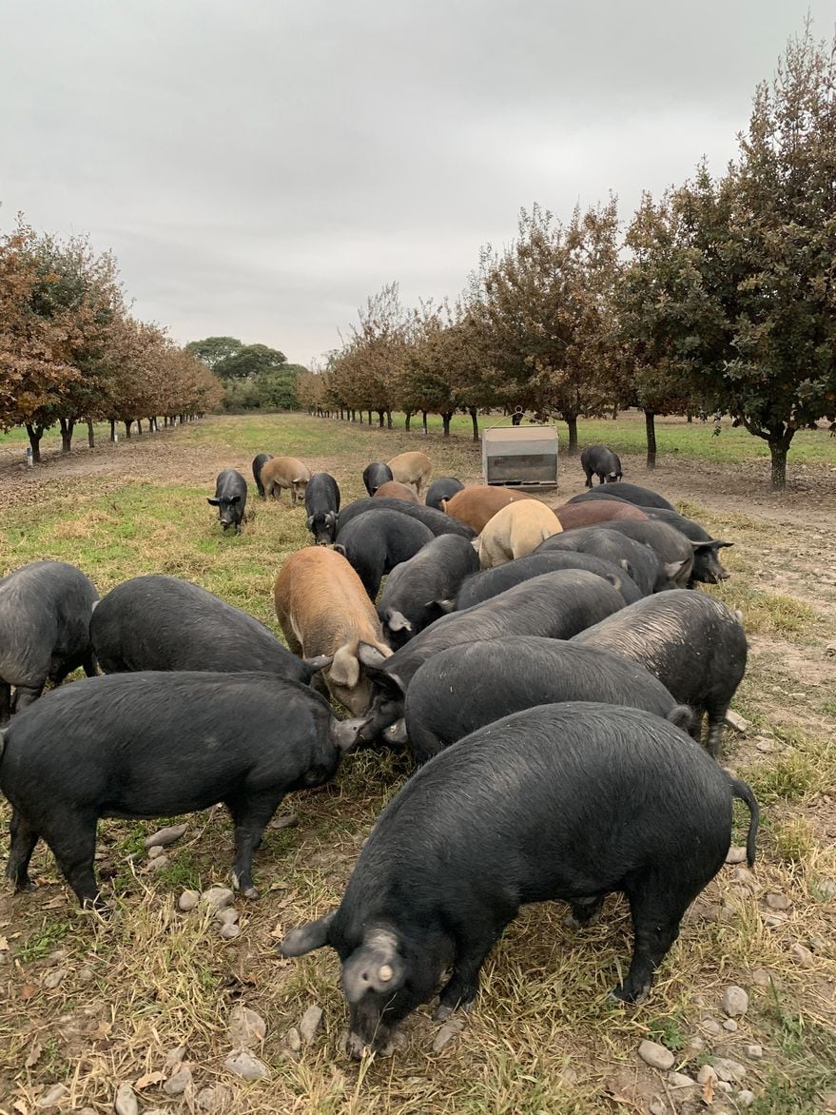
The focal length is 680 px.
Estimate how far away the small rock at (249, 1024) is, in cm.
259.0
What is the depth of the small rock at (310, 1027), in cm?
257.6
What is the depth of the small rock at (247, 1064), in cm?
243.4
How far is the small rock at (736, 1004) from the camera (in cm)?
265.4
